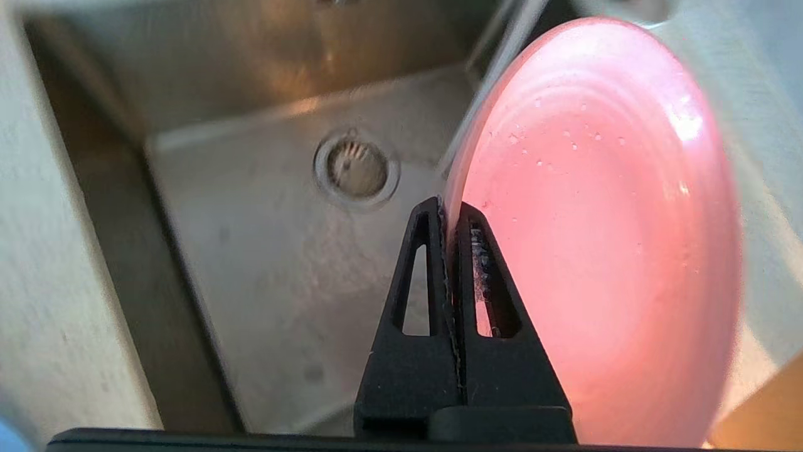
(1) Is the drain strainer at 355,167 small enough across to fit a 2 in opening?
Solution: no
